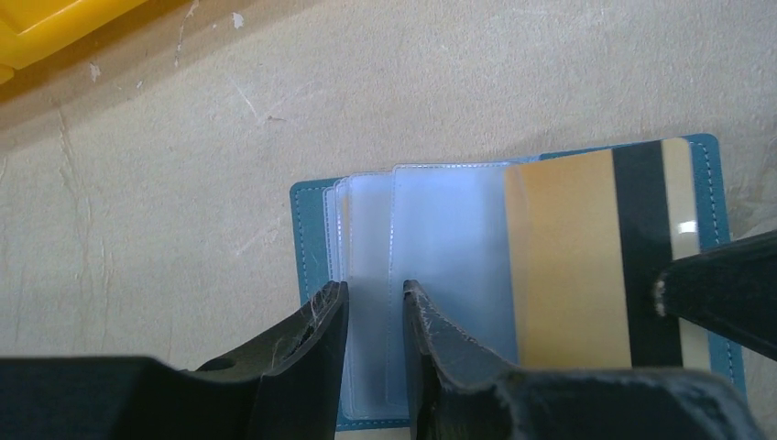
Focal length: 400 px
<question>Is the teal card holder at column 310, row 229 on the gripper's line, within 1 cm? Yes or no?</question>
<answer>no</answer>
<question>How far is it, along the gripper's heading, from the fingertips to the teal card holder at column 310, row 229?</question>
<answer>about 25 mm</answer>
